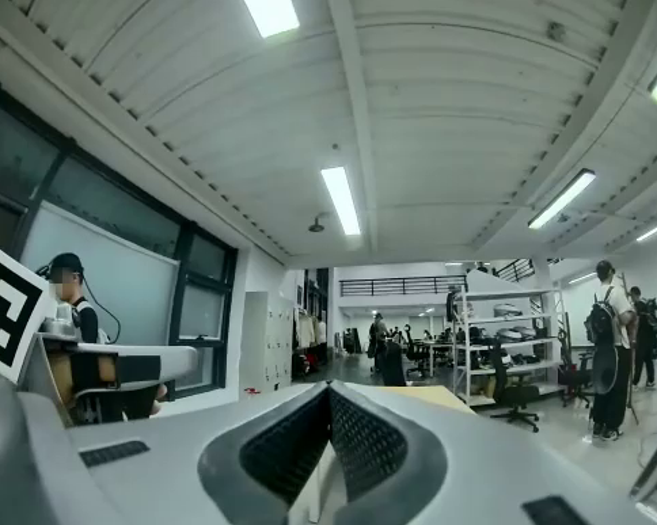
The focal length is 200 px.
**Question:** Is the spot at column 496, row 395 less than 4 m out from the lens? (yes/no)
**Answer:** Yes.

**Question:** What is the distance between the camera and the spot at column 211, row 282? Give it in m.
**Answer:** About 2.59 m.

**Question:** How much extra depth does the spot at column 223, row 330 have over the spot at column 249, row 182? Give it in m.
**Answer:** About 0.49 m.

